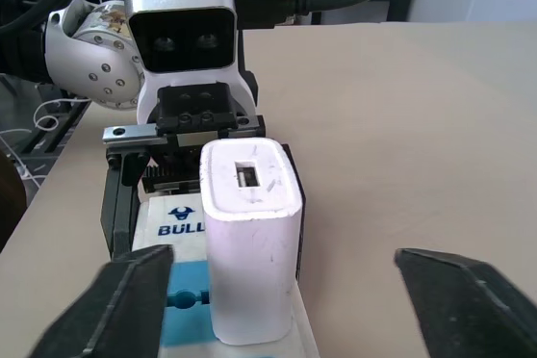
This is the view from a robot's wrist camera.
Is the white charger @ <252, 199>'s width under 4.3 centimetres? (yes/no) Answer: yes
